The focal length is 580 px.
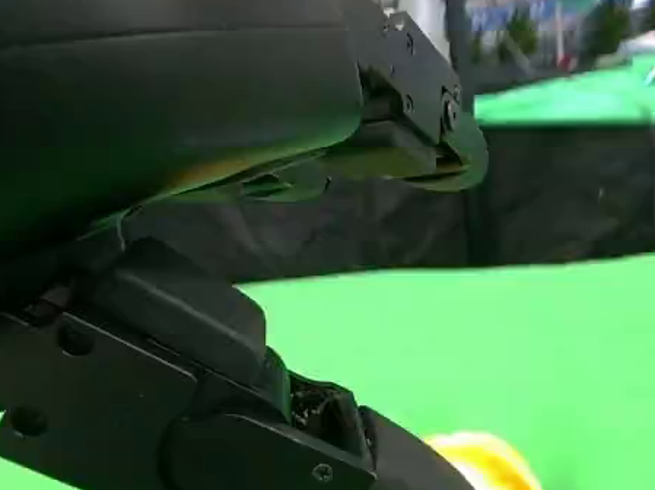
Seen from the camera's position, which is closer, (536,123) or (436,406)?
(436,406)

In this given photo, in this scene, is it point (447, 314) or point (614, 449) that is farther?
point (447, 314)

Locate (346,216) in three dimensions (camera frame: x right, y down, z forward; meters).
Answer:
(0.028, -0.040, 0.833)

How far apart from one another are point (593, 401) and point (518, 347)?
0.073 m

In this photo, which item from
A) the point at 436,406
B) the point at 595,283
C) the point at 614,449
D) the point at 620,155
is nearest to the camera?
the point at 614,449

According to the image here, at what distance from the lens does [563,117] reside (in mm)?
741

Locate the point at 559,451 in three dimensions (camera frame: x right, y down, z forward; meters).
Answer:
(0.102, 0.092, 0.240)

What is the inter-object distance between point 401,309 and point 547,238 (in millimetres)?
414

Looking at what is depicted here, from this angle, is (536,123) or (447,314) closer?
(447,314)

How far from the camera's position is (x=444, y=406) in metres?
0.297

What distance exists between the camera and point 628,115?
717 mm

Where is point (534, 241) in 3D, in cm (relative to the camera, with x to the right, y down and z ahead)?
(28.6, -0.5, 77.7)

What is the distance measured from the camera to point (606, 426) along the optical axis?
0.251 meters

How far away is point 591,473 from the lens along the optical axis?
223 mm

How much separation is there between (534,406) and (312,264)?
1.974 feet

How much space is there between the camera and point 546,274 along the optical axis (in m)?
0.446

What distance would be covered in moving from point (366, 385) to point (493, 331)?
3.84 inches

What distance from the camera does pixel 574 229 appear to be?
0.760m

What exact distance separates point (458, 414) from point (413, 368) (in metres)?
0.064

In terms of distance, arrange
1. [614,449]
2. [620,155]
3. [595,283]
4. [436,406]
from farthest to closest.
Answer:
[620,155], [595,283], [436,406], [614,449]

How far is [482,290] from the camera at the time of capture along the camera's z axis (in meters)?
0.445

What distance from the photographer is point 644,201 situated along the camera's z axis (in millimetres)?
731

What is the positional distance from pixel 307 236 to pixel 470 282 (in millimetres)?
416
